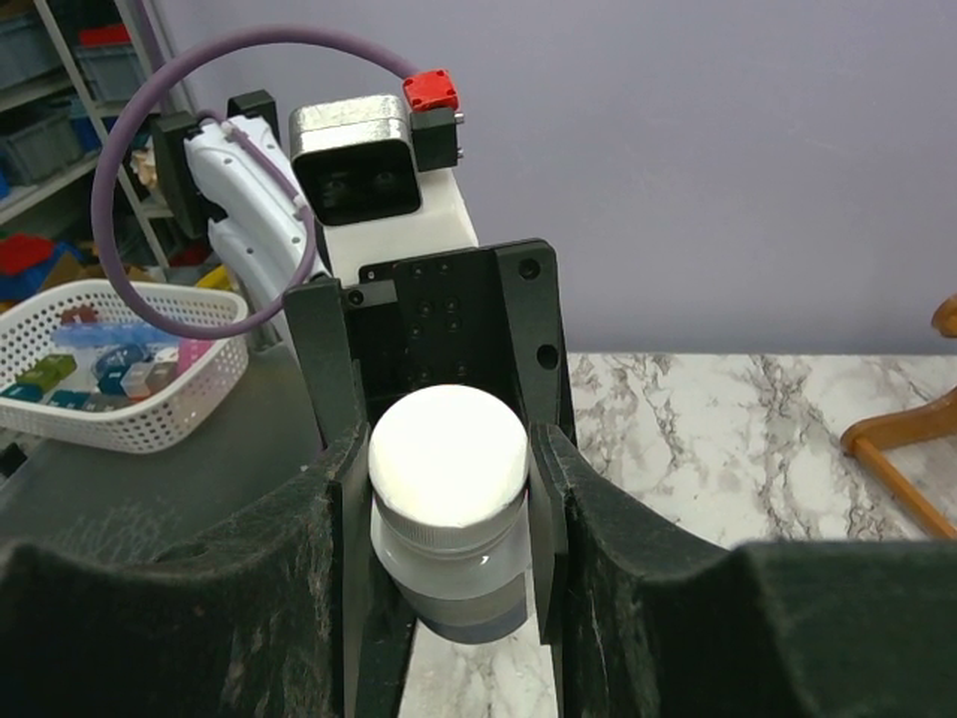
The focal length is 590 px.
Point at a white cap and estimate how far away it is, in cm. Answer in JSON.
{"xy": [450, 448], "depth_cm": 13.9}
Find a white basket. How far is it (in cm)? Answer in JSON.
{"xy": [157, 422], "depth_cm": 62.7}
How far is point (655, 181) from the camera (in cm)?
63.3
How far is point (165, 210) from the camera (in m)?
2.26
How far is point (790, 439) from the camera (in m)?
0.59
